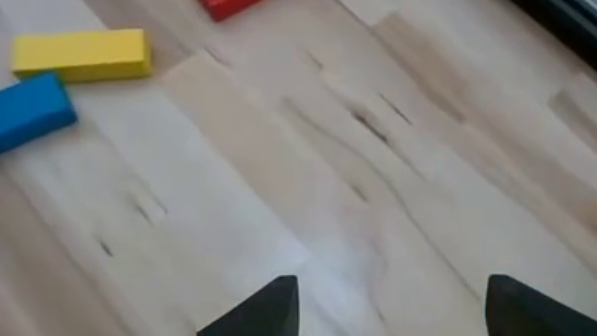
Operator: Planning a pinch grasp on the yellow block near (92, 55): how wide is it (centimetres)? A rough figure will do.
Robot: 3 centimetres
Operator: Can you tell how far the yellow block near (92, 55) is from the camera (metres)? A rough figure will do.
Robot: 0.28 metres
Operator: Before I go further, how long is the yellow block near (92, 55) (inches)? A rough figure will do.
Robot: 3 inches
